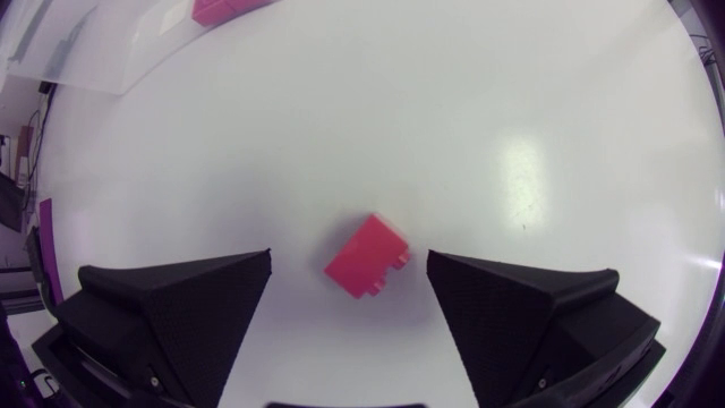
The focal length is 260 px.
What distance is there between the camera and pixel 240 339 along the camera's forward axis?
0.243ft

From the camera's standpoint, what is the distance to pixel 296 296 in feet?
0.439

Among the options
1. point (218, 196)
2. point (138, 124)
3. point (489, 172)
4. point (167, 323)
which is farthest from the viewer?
point (138, 124)

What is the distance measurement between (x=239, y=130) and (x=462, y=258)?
0.459 feet

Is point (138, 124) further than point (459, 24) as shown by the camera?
Yes

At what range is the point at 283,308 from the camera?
0.441 ft

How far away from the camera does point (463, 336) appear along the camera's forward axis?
7.1cm

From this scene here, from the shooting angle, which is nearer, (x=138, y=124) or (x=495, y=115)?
(x=495, y=115)

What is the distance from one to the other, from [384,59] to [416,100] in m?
0.031

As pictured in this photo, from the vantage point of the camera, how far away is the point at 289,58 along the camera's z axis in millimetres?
144

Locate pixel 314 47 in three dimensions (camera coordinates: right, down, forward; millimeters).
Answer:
(-24, -90, 141)

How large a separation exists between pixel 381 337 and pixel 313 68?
0.521 ft

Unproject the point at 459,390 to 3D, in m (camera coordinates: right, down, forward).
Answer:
(0.066, 0.123, 0.113)

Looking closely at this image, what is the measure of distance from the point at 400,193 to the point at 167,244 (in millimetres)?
168

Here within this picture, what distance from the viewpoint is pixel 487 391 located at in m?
0.051

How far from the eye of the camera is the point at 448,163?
0.125m

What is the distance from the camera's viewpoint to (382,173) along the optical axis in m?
0.130

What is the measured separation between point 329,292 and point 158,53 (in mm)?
263

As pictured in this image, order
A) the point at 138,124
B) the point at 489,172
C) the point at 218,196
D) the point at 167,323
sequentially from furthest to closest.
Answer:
the point at 138,124 > the point at 218,196 > the point at 489,172 > the point at 167,323

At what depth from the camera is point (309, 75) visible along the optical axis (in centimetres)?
14.0

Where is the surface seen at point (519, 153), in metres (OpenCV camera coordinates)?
(0.091, -0.020, 0.118)

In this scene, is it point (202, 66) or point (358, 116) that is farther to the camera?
point (202, 66)

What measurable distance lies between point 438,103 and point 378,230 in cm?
7.5
